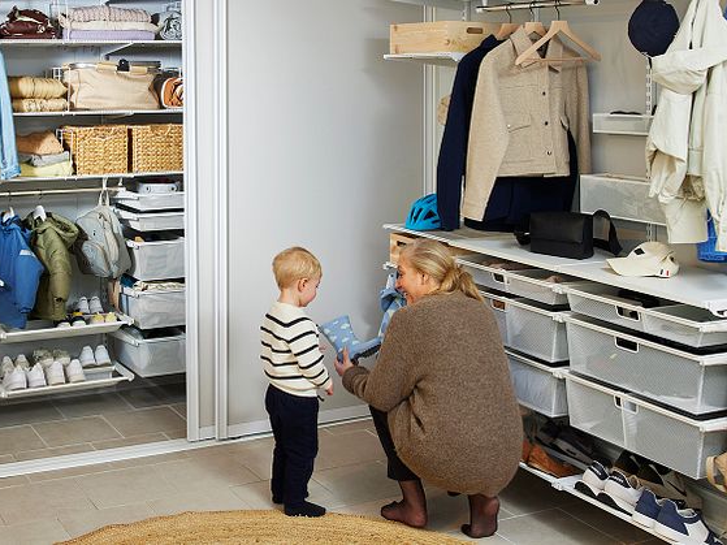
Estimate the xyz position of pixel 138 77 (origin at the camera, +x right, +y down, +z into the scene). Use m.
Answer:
(-1.09, -0.94, 5.53)

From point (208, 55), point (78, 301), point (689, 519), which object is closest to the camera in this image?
point (689, 519)

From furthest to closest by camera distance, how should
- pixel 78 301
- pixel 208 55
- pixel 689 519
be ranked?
1. pixel 78 301
2. pixel 208 55
3. pixel 689 519

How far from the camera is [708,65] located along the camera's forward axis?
3.18m

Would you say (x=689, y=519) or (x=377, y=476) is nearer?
(x=689, y=519)

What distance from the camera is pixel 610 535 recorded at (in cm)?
381

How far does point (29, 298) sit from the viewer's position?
5.19 metres

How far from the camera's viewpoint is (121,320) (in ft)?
18.3

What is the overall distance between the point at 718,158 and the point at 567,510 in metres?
1.47

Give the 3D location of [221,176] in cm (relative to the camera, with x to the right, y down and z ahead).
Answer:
(-59, -40, 476)

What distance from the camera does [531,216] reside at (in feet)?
12.9

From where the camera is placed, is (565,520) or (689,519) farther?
(565,520)

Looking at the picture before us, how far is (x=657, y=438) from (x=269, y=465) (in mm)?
1760

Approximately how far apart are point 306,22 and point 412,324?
1889 millimetres

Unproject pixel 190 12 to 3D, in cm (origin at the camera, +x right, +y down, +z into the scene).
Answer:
(-70, -105, 462)

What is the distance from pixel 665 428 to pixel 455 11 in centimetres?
239

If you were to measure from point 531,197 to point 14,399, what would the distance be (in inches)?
113

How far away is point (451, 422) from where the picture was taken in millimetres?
3499

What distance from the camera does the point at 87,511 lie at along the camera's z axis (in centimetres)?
402

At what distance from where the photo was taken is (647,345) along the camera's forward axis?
3311 millimetres

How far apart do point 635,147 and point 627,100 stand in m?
0.17

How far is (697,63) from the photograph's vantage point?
10.4 feet

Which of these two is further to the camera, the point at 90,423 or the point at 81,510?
the point at 90,423
